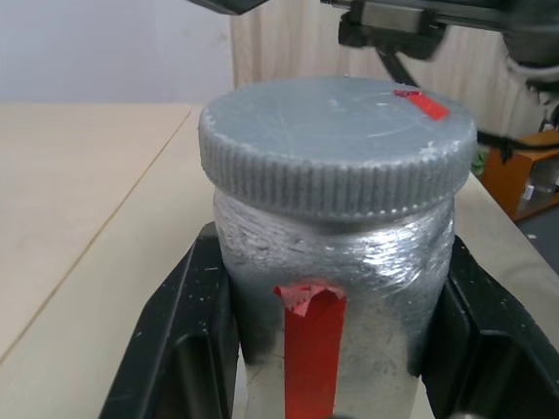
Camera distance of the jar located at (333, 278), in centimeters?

The depth of the jar located at (333, 278) is 5.8 centimeters.

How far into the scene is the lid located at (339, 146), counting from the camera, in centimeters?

From the lens, the lid located at (339, 146) is about 5.5 centimeters away.

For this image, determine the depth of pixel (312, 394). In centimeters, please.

Along the camera's viewing axis, pixel (312, 394) is 7.0 centimeters out.

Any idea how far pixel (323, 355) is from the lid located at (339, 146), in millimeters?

The real-world distance between pixel (323, 355) and the lid located at (339, 146) is approximately 35 millimeters.

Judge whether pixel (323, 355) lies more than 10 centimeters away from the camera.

Nope

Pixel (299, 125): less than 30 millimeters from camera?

Nope

